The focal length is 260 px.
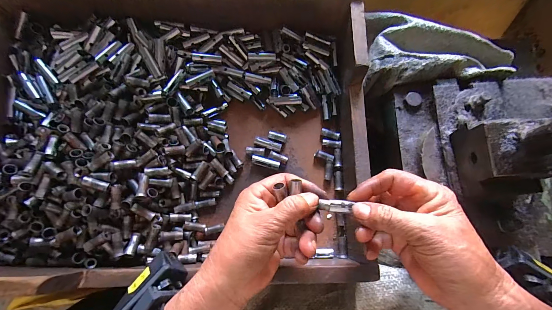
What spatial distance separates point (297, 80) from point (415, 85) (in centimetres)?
14.8

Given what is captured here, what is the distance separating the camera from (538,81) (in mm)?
325

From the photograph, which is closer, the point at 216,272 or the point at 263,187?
the point at 216,272

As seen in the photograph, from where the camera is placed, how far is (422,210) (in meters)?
0.22

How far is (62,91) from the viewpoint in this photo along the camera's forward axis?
1.033 feet

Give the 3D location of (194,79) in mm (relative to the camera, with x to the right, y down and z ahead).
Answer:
(-101, -94, 326)

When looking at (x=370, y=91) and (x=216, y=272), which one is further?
(x=370, y=91)

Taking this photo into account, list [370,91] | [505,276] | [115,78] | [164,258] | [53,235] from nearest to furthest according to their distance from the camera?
[505,276] < [164,258] < [53,235] < [115,78] < [370,91]

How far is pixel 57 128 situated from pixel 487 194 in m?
0.44

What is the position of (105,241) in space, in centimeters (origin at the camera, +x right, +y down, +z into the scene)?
(-17.8, 9.0, 27.5)

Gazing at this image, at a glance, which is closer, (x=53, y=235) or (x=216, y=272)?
(x=216, y=272)

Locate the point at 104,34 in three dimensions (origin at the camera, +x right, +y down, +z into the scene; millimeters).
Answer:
(-210, -148, 322)

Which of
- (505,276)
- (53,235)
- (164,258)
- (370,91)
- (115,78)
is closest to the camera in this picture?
(505,276)

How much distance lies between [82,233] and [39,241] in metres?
0.04

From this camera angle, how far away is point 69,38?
32.7cm

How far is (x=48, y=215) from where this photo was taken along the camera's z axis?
28.1 cm

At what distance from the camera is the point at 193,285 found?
8.40 inches

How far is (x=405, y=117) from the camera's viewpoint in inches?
13.04

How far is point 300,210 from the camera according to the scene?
22.0 centimetres

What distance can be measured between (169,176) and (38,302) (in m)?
0.21

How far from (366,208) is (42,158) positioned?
0.33 meters

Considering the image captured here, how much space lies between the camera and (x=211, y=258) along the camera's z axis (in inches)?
8.58

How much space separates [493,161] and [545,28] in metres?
0.44
